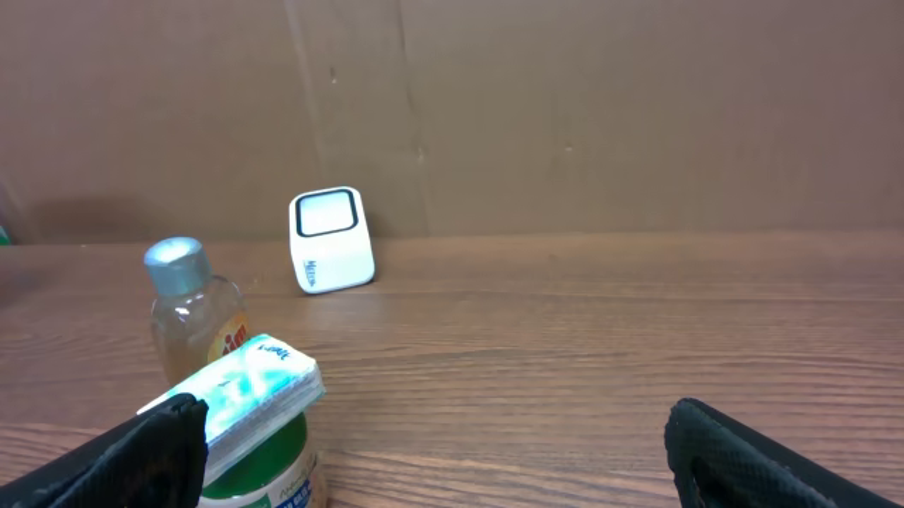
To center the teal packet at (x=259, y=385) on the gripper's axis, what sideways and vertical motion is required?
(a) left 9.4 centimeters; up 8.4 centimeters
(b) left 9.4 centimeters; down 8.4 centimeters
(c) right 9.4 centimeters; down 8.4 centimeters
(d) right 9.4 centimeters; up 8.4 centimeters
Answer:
(b)
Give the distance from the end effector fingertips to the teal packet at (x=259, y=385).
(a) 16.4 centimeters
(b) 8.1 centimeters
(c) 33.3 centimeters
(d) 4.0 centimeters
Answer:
(a)
